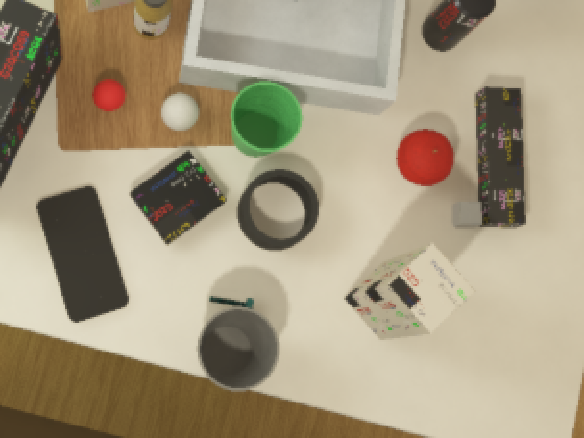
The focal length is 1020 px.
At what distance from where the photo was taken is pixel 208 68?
1.202 meters

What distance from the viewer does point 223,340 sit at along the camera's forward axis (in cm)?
123.1

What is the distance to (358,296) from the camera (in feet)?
3.964

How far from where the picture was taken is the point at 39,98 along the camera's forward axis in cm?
120.8

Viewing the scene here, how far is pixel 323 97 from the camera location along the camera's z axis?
1.259 metres

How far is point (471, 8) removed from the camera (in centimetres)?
121.2

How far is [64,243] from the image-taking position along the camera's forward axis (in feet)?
3.965

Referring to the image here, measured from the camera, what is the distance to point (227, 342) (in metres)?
1.231

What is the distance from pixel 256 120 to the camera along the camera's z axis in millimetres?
1277
